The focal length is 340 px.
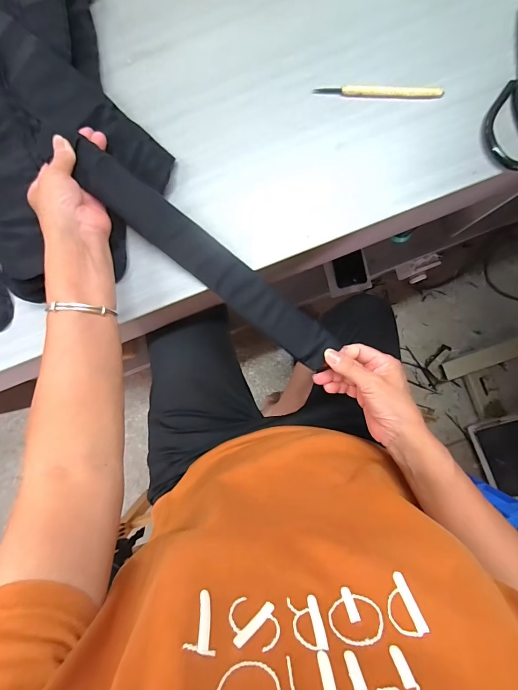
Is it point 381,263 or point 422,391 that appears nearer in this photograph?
point 381,263

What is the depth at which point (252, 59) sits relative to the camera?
1.312 feet

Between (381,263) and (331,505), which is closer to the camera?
(331,505)

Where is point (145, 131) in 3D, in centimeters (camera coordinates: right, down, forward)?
(-13.3, -25.0, 40.2)

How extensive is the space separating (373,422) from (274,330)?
15.5 cm

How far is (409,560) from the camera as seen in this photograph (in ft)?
0.758

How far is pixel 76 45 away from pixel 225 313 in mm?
357

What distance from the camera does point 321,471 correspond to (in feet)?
1.235

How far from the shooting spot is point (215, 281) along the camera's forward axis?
15.68 inches

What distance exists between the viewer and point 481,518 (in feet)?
1.133

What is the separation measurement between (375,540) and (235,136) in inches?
17.01

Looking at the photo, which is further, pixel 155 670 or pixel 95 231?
pixel 95 231

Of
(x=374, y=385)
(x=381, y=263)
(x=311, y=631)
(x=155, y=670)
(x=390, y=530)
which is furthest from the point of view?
(x=381, y=263)

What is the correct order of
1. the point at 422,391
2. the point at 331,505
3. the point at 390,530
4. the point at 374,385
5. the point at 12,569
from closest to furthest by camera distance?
1. the point at 12,569
2. the point at 390,530
3. the point at 331,505
4. the point at 374,385
5. the point at 422,391

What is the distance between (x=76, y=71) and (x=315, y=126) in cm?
27.9

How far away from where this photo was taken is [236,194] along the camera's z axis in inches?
15.92

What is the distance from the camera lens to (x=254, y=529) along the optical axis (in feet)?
0.906

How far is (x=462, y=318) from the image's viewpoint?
110.6 cm

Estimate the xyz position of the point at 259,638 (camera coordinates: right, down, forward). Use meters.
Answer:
(0.000, 0.169, 0.198)

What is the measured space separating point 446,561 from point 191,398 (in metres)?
0.366

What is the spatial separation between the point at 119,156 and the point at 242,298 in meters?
0.215

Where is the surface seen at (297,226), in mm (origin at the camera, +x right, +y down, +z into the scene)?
(45, -139, 403)

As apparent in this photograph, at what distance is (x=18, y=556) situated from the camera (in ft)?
0.752
